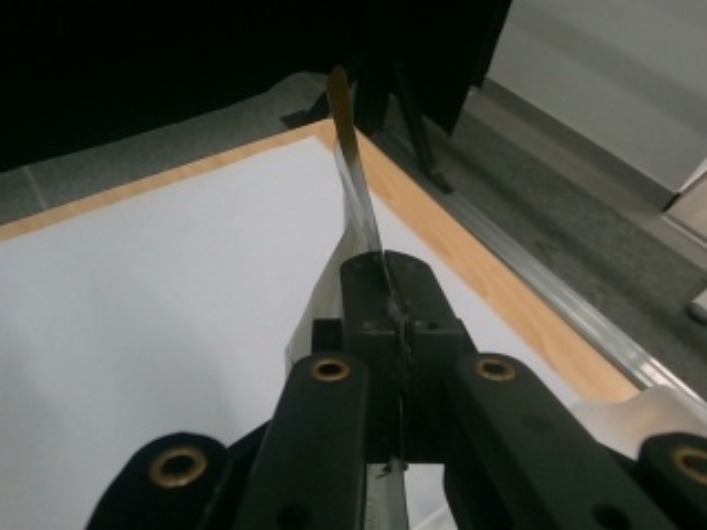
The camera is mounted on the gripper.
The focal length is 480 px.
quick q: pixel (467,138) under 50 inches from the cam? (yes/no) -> No
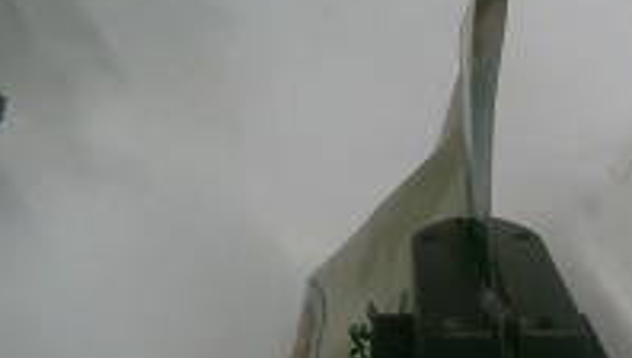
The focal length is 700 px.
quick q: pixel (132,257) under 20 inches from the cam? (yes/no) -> Yes
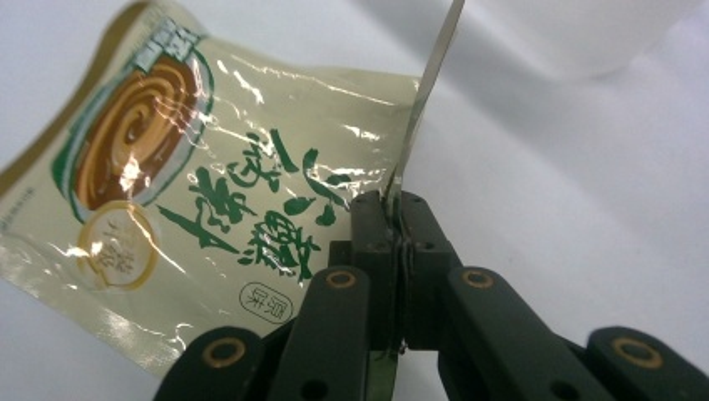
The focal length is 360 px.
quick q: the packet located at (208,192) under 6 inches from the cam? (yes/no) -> Yes
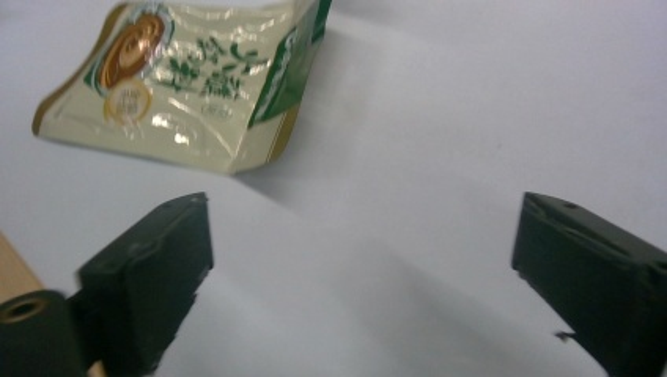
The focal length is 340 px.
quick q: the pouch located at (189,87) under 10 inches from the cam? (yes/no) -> Yes
